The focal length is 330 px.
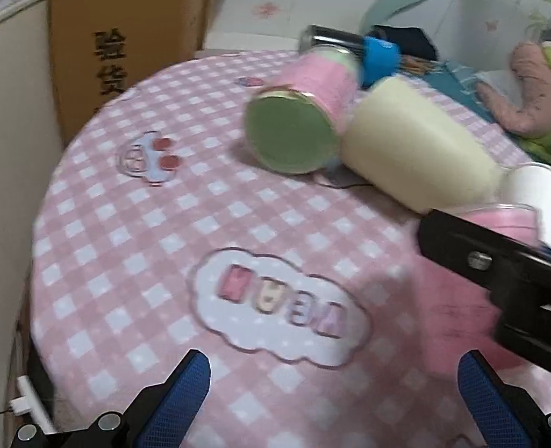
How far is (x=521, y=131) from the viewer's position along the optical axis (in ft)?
3.67

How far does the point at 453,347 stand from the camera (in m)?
0.11

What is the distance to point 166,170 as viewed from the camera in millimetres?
225

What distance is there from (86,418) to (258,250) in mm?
129

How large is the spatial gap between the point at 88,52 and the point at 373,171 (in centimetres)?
98.5

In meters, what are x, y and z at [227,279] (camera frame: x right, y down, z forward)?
(-0.026, 0.029, 0.172)

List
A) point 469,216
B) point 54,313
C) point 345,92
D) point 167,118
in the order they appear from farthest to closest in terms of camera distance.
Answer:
1. point 167,118
2. point 345,92
3. point 54,313
4. point 469,216

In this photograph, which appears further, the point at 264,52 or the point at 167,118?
the point at 264,52

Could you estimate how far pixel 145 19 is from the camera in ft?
2.45

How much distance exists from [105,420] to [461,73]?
1988 millimetres

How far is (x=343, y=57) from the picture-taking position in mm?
265

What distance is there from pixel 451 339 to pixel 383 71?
1.095 ft

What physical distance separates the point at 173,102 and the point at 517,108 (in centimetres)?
152.6

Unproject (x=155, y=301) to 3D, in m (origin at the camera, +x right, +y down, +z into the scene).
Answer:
(-0.062, 0.037, 0.157)

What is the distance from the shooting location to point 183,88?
1.026 feet

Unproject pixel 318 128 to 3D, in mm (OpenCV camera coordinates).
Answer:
(26, -61, 204)

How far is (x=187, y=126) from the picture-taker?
0.872 ft

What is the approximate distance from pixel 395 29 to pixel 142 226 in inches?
62.52

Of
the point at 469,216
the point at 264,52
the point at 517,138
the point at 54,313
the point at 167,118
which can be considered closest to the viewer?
the point at 469,216

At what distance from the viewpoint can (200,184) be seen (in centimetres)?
21.8

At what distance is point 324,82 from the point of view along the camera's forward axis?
8.36 inches

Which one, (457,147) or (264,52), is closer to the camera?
(457,147)
